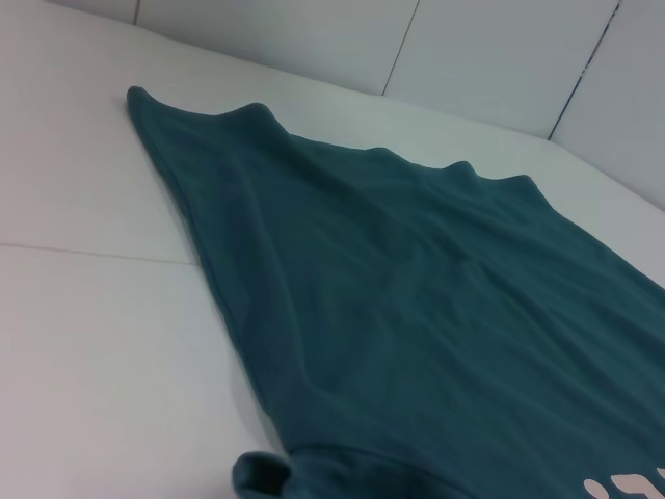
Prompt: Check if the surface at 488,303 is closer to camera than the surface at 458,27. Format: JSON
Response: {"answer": true}

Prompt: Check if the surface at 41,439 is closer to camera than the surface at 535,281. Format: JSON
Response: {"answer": true}

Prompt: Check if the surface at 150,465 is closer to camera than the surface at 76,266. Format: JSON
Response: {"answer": true}

